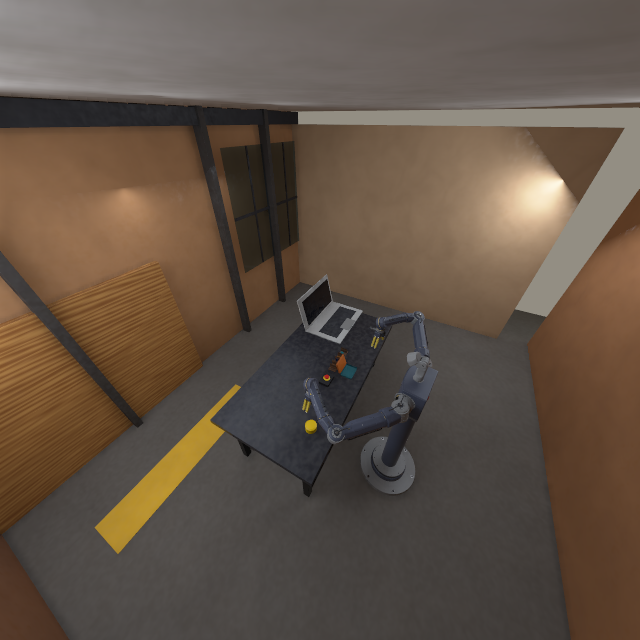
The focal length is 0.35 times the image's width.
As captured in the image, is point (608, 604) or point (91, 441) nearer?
point (608, 604)

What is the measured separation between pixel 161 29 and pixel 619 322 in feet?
11.370

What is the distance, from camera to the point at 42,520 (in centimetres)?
218.0

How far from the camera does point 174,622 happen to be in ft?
5.708

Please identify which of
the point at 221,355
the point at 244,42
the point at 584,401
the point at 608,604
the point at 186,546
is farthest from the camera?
the point at 221,355

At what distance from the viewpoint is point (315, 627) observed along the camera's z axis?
1.725 m

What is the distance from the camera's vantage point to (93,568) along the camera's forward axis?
1948 mm

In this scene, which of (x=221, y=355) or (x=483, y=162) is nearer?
(x=483, y=162)

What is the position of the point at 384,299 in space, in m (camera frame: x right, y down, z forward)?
(1.199, -0.381, 4.635)

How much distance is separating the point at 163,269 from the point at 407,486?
10.855ft

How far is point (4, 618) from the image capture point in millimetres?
1449

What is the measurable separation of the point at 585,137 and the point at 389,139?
1.979 meters

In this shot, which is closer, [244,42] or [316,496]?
[244,42]

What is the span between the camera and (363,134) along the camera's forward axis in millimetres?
3371

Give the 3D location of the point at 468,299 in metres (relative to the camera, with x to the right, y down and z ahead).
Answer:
(2.323, -0.321, 3.898)

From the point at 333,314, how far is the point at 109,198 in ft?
8.064

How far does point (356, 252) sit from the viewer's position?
172.61 inches

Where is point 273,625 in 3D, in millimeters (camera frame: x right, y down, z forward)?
(-323, 2122, 1731)

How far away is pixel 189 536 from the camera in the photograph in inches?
82.66

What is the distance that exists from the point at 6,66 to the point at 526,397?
4.588 meters

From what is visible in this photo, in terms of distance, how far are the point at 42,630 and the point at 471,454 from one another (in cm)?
355.5

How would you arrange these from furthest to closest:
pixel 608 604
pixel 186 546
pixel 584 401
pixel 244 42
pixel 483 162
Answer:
pixel 483 162
pixel 584 401
pixel 186 546
pixel 608 604
pixel 244 42

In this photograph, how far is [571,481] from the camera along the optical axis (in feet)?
7.019
